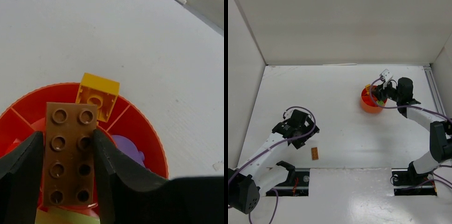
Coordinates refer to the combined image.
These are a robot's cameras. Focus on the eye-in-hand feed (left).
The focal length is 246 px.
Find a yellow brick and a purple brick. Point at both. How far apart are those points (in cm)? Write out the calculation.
Yellow brick: pixel (98, 95), depth ~ 20.1 cm
Purple brick: pixel (132, 150), depth ~ 20.2 cm
Gap in the image plane ~ 5.3 cm
Depth gap = 20.2 - 20.1 = 0.1 cm
Straight-line distance = sqrt(gap in the image plane**2 + depth gap**2) = sqrt(5.3**2 + 0.1**2) = 5.3 cm
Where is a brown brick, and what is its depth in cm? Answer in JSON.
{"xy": [70, 152], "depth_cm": 13.9}
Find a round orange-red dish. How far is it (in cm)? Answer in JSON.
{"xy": [8, 133], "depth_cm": 21.5}
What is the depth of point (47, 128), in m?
0.14
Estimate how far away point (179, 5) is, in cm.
39.5
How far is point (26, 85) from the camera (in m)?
0.32
